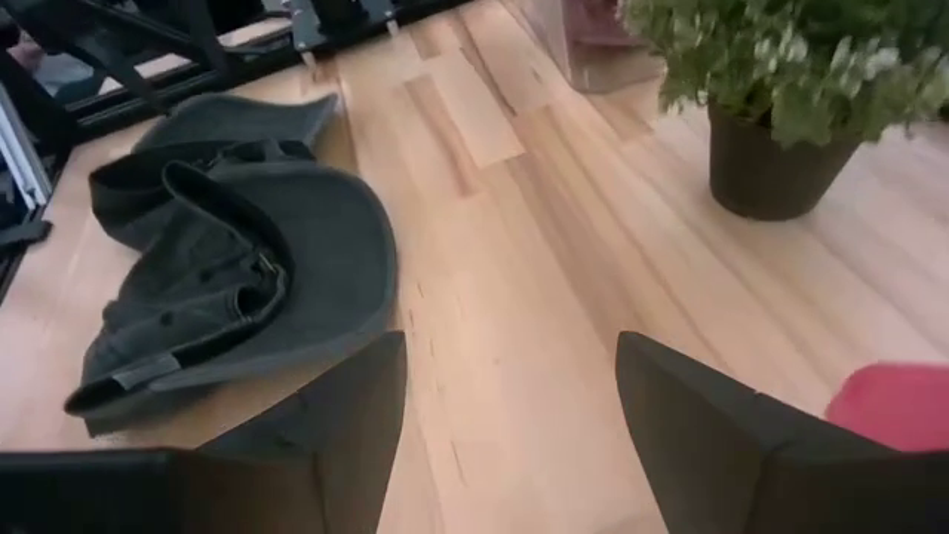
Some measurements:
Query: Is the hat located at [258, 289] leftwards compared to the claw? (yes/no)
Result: yes
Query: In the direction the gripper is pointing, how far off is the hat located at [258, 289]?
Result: 210 millimetres
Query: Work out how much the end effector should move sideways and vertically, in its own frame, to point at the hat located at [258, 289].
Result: 158 millimetres left / 74 millimetres down
